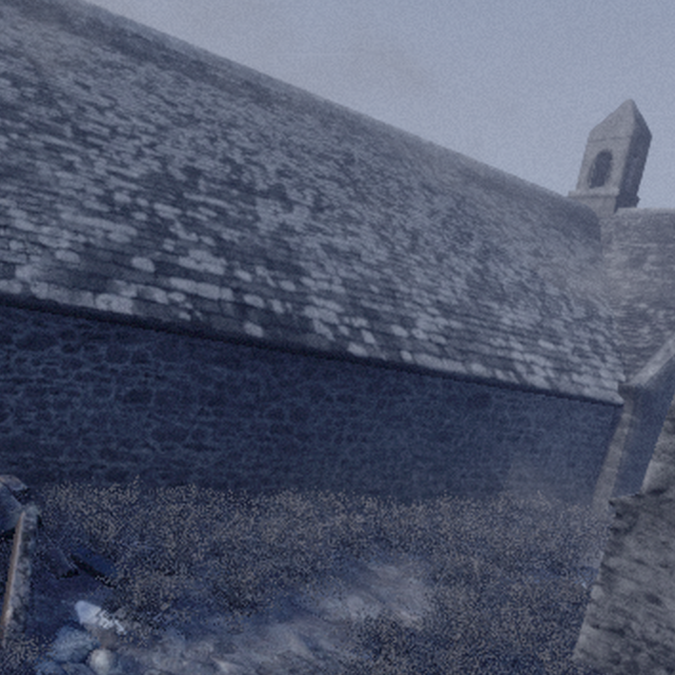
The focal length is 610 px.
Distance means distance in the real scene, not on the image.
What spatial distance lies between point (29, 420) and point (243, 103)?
9.71m

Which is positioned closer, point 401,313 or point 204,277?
point 204,277

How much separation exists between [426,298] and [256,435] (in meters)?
5.07

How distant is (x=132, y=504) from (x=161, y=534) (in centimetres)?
129

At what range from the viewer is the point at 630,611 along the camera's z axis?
7.06m

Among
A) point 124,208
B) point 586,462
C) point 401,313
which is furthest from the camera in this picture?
point 586,462

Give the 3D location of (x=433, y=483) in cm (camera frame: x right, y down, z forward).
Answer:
(176, 283, 1236)

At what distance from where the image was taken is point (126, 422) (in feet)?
27.8

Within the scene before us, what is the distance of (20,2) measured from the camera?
11.8m

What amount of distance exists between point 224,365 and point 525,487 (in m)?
7.91

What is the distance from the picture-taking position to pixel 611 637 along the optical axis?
7.13 m

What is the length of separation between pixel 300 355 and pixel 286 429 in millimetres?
1258

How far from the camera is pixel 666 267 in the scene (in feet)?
63.5

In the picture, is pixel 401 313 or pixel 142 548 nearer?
pixel 142 548

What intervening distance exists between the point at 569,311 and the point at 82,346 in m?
12.8

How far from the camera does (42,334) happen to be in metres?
7.57

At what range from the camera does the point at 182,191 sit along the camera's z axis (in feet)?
34.7

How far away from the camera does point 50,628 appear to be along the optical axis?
5414 mm

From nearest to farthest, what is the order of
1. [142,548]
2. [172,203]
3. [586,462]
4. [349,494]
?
[142,548], [172,203], [349,494], [586,462]

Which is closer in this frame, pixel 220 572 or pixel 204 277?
pixel 220 572

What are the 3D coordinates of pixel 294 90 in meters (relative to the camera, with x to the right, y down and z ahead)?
(-1.24, -6.58, 16.21)

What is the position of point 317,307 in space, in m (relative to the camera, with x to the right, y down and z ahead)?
(-0.42, -0.52, 10.68)

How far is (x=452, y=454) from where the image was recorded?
1253 cm
